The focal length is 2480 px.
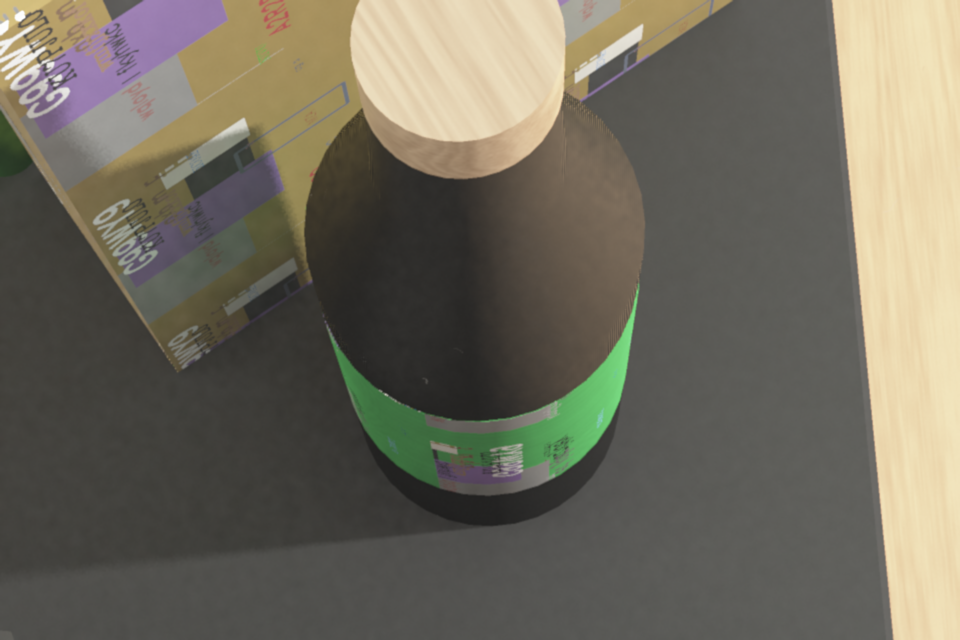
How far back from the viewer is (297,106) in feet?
1.545

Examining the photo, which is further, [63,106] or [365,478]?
[365,478]

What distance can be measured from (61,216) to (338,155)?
0.176m

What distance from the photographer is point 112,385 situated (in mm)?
573

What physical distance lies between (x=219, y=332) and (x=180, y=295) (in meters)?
0.041

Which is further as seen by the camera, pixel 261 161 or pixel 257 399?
pixel 257 399

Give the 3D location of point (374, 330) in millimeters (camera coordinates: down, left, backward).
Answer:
(2, 18, -423)

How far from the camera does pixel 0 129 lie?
1.831ft

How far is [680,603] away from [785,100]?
4.80 inches

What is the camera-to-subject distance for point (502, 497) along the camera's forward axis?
1.734 feet

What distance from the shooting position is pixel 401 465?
52.2 cm

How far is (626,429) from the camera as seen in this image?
0.567 meters

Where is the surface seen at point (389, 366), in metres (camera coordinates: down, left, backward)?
(0.008, 0.016, -0.429)

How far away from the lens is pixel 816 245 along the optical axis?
57.7cm

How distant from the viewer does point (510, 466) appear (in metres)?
0.495

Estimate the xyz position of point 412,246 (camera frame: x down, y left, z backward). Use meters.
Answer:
(-0.012, 0.011, -0.397)

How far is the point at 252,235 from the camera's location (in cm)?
52.0

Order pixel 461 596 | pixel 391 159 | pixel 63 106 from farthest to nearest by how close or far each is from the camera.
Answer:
1. pixel 461 596
2. pixel 63 106
3. pixel 391 159

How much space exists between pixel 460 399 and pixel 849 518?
0.157 meters

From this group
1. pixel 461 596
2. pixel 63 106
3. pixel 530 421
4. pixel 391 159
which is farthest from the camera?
pixel 461 596

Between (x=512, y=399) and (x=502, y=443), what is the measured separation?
3.7 cm

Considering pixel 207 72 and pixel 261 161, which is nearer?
pixel 207 72

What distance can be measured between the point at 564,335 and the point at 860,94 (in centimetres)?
84.0
